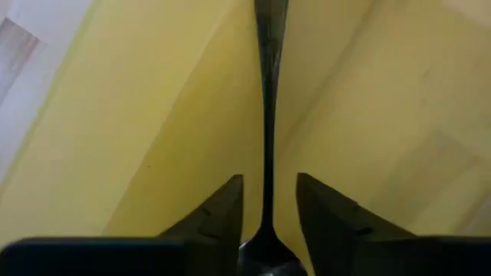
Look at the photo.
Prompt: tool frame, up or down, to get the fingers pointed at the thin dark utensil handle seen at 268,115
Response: up

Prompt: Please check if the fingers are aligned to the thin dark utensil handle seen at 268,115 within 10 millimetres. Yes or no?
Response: no

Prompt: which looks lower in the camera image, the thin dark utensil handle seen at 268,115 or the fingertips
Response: the fingertips

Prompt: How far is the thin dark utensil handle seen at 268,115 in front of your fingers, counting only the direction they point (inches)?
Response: 1.2

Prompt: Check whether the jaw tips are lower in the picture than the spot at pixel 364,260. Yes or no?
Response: no

